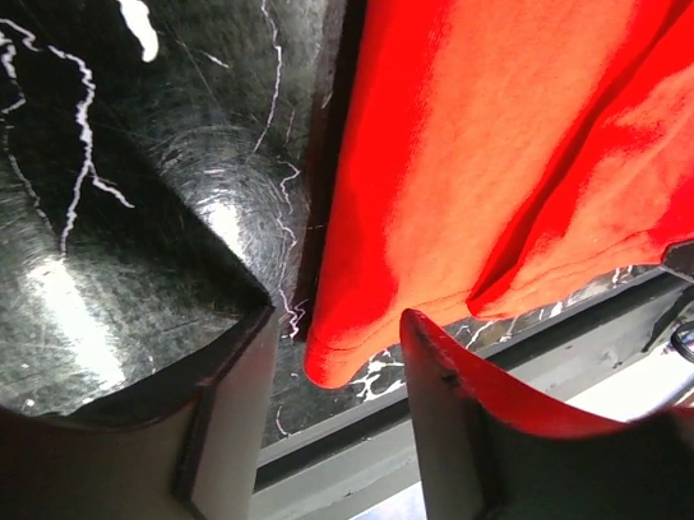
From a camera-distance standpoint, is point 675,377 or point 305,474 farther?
point 675,377

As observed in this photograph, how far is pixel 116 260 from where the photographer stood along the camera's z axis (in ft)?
0.364

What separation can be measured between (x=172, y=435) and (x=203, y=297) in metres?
0.070

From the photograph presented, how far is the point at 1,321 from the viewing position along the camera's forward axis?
10.7cm

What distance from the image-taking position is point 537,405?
0.079m

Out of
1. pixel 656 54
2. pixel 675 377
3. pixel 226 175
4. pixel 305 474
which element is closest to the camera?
pixel 226 175

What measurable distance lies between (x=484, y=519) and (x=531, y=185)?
0.111m

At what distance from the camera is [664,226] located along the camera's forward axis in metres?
0.222

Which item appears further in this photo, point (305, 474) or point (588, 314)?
point (588, 314)

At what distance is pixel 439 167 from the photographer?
0.123m

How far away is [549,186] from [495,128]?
4.3 cm

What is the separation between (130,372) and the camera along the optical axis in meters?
0.139

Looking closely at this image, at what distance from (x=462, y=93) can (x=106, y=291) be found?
9.3 centimetres

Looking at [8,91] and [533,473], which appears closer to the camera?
[533,473]

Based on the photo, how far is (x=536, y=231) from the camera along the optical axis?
0.535 ft

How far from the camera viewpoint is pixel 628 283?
0.989 feet

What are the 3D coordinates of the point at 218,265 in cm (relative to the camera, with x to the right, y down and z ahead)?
(-3.3, 0.1, 12.7)

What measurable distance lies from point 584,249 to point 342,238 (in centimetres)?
11.0

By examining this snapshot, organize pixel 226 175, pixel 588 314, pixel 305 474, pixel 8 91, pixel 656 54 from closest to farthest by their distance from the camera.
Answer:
pixel 8 91 < pixel 226 175 < pixel 656 54 < pixel 305 474 < pixel 588 314

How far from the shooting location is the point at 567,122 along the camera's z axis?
0.141 m

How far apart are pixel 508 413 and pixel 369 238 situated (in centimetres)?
6.0

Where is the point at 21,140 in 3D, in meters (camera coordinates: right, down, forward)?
(-0.056, -0.021, 0.084)

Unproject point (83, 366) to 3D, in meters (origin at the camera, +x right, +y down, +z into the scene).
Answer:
(-0.069, 0.028, 0.129)
